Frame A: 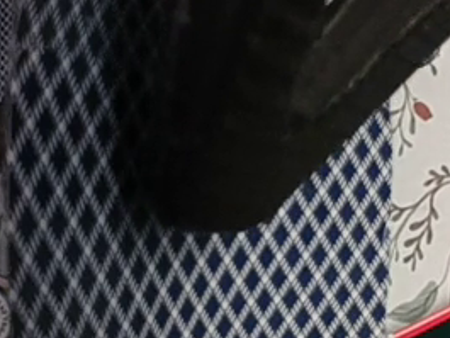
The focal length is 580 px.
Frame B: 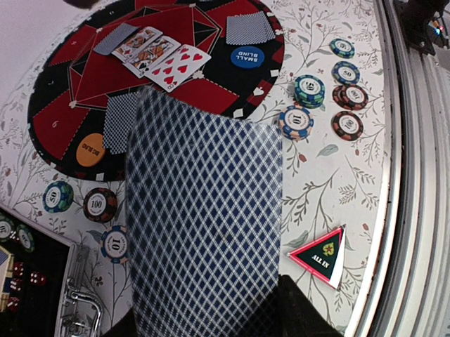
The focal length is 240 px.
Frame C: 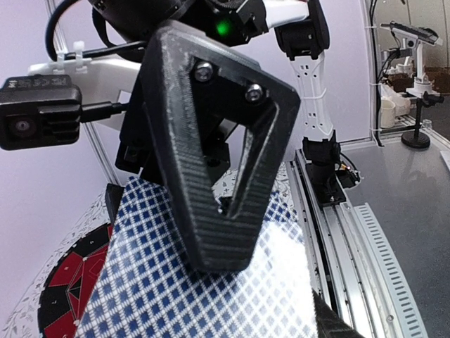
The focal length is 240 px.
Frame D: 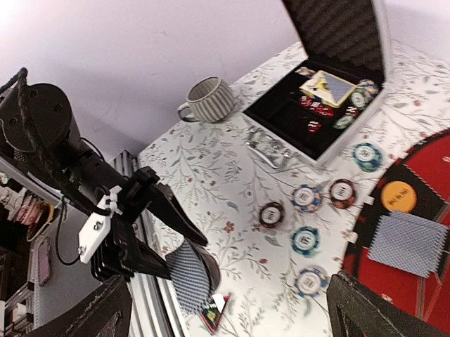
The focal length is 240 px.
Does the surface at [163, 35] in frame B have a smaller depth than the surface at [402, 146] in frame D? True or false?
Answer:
False
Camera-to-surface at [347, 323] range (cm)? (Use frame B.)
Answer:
18.1 cm
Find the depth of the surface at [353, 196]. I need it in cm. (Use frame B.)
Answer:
23.2 cm
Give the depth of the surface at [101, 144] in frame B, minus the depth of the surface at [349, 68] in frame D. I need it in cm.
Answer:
-10.4 cm
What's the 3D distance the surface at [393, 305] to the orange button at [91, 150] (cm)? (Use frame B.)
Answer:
40.6 cm
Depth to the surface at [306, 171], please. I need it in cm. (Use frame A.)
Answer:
6.0 cm
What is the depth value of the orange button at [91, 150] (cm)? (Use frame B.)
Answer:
28.1 cm
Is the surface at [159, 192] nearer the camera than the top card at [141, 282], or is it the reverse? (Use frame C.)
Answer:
The top card at [141, 282]
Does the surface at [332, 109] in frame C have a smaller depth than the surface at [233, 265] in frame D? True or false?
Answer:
False
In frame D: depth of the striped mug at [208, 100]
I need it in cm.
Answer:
47.7 cm
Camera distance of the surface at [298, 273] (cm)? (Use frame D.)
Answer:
27.4 cm
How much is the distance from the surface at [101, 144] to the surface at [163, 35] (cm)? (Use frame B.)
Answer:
21.3 cm
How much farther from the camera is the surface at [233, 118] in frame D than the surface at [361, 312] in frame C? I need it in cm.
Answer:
23.7 cm
